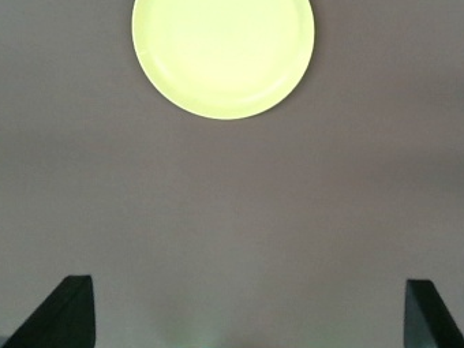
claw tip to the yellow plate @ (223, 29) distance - 41.2 centimeters
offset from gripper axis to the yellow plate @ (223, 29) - 5.5 centimeters to the left / 8.8 centimeters up
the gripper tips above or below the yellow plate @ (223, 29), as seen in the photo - below
